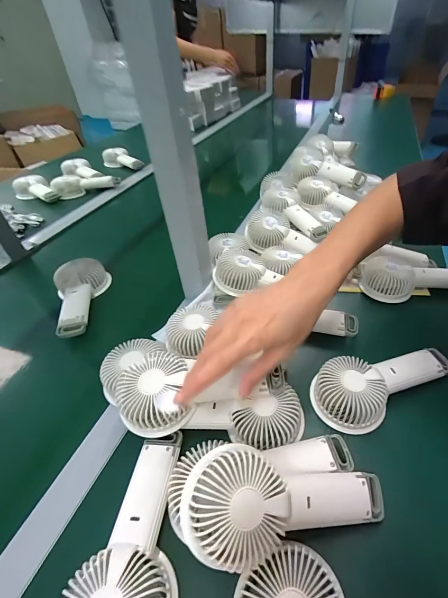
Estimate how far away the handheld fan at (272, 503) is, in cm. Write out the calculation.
Endpoints: (185, 543), (374, 475)
True size ≈ 18.0 cm
Size in the image = √((374 - 185)² + (543 - 475)²) = 201 px
Focal length ≈ 300 px
Distance = focal length × true size / size in the image = 300 × 18.0 / 201 = 26.9 cm
